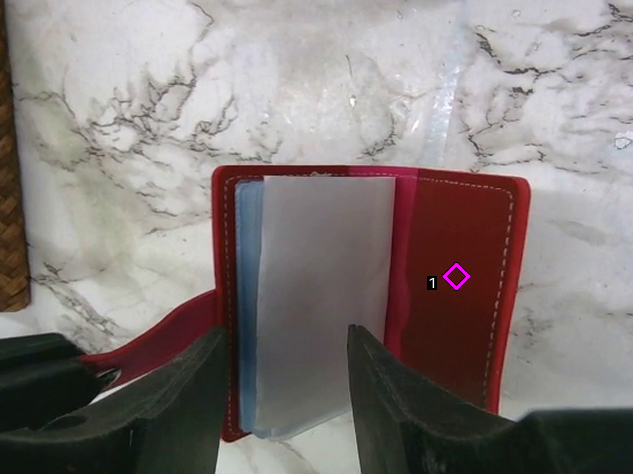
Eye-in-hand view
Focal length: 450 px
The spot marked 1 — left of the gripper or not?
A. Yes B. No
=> B
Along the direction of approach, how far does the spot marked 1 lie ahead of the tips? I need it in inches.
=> 0.5 in.
